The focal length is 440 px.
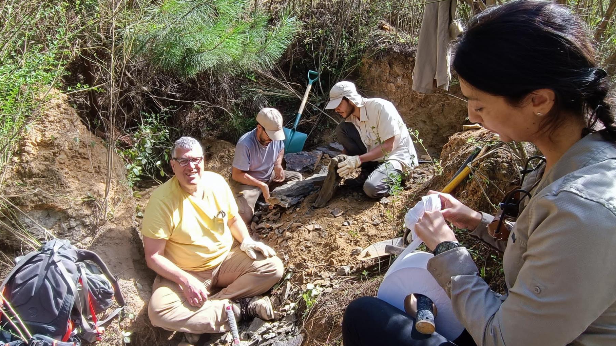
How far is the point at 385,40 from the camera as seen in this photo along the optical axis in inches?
248

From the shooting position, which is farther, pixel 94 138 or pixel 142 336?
pixel 94 138

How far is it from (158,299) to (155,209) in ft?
2.07

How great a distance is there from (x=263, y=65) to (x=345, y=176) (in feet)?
6.66

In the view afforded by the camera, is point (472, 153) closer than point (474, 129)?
Yes

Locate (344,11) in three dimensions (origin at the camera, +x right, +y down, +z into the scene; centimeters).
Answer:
(52, -228, 626)

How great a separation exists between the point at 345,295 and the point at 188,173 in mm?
1379

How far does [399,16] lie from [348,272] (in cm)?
456

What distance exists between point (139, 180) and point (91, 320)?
7.25 feet

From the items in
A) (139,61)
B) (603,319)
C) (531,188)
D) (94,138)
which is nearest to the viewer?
(603,319)

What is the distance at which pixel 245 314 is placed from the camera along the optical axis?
3.30 metres

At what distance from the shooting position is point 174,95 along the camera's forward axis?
18.2ft

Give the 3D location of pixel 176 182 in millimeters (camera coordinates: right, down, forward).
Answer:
(-953, 69, 3211)

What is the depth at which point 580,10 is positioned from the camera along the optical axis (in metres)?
2.88

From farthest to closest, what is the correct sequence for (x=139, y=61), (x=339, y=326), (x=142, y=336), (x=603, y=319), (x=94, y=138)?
(x=139, y=61), (x=94, y=138), (x=142, y=336), (x=339, y=326), (x=603, y=319)

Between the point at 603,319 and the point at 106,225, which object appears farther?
the point at 106,225

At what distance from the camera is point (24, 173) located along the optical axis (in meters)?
3.43

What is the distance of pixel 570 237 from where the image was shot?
980mm

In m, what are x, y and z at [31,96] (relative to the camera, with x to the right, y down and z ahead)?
(-2.08, -0.57, 3.31)

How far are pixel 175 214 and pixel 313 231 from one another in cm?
131

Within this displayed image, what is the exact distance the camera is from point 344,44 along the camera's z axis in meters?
6.36

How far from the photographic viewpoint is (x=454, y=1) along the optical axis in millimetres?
3652

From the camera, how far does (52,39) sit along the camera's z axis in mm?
3697
